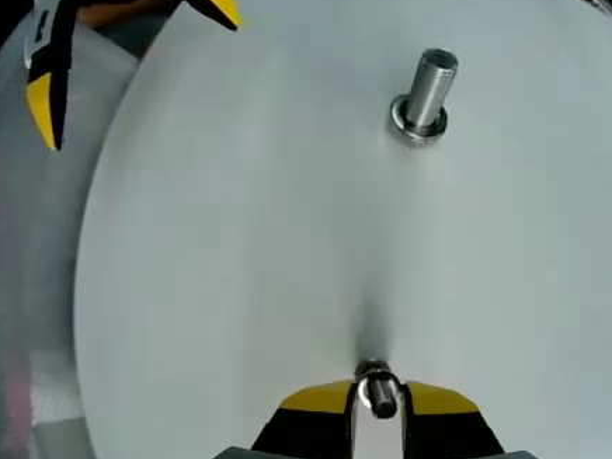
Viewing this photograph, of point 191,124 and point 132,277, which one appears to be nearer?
point 132,277

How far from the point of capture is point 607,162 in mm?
153

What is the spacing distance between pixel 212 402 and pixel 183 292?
0.069 m

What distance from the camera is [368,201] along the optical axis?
0.562 ft

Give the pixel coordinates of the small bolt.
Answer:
(382,390)

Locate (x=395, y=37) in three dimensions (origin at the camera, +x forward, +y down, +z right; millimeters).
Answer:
(206, -165, 66)

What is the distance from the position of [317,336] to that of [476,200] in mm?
126

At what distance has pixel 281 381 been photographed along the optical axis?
0.152m

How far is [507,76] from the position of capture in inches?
7.28

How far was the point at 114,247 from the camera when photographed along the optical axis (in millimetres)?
191

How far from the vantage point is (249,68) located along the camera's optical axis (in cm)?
21.4

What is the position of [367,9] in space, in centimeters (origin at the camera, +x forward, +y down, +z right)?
(22.1, -21.0, 4.5)

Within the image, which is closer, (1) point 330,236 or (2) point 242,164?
(1) point 330,236

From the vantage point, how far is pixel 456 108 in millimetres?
181

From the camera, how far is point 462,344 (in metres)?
0.142

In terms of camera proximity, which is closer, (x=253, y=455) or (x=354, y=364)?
(x=253, y=455)

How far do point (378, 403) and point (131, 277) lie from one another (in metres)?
0.176

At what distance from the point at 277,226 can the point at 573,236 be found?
0.202 meters
